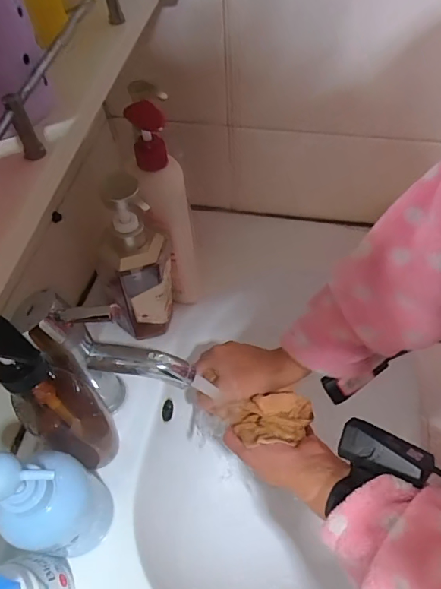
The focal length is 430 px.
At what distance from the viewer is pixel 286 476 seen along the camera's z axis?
39.2 cm

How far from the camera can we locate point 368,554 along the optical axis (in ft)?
0.994

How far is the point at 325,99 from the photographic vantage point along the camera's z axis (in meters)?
0.509

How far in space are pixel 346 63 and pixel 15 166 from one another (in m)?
0.382

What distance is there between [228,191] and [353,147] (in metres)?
0.183

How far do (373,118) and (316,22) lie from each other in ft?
0.391

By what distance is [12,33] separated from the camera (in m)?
0.234

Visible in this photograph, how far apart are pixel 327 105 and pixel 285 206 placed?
0.157 meters

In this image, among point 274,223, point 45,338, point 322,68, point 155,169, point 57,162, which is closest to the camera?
point 57,162

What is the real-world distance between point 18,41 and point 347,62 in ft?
1.173

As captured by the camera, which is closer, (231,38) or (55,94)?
(55,94)

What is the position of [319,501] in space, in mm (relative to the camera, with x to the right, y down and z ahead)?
(85, 178, 360)

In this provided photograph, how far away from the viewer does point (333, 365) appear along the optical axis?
412 mm

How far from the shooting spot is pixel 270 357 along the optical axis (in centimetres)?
45.7

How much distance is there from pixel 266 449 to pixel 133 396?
181 millimetres

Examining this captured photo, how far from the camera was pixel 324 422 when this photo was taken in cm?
53.4

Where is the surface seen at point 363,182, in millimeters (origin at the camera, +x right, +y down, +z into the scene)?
(189, -147, 588)

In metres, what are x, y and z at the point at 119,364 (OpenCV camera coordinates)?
(-0.098, 0.069, 0.417)

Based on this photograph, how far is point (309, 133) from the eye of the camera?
0.547m

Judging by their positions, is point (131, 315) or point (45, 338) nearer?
point (45, 338)

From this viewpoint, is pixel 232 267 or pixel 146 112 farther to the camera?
pixel 232 267

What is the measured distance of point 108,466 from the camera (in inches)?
18.38

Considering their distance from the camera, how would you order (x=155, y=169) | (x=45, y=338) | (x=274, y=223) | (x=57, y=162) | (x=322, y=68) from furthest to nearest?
(x=274, y=223) > (x=322, y=68) > (x=155, y=169) > (x=45, y=338) > (x=57, y=162)
